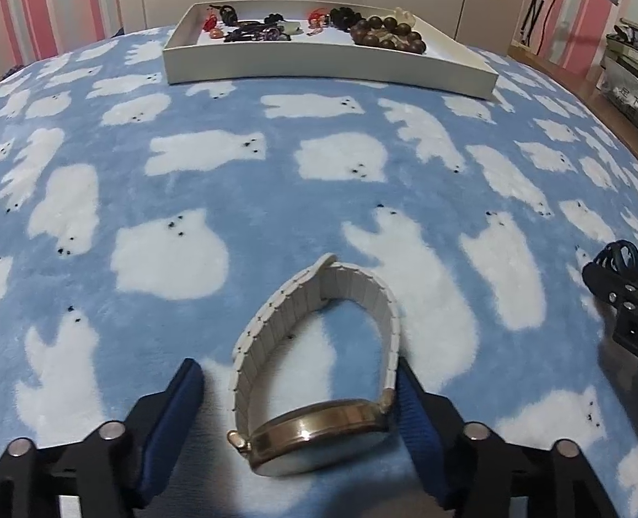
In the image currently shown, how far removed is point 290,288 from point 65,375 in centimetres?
10.0

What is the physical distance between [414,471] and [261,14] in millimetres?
534

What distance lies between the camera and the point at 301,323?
0.134 m

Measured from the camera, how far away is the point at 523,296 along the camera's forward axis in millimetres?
157

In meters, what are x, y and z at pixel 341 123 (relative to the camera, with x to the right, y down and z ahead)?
(0.017, -0.097, 0.230)

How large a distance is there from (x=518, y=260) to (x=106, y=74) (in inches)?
15.65

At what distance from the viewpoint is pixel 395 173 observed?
201mm

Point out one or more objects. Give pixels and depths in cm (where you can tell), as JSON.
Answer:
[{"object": "white tray", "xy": [325, 69], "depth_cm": 27.0}, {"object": "white link band", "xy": [326, 284]}, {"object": "gold-cased watch", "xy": [321, 438], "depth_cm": 7.9}, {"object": "blue blanket", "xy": [237, 192], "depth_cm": 17.5}]

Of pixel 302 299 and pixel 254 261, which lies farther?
pixel 254 261

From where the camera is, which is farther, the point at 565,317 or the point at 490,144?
the point at 490,144

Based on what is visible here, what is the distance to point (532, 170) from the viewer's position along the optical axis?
9.44 inches

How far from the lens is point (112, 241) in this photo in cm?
14.7

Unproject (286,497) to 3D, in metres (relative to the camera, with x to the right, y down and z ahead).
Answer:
(-0.009, 0.079, 0.092)

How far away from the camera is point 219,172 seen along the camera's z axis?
0.184 m

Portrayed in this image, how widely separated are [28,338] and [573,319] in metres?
0.280

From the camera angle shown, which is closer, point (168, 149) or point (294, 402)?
point (294, 402)

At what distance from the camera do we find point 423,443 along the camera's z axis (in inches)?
3.11

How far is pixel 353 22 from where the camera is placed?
1.257ft
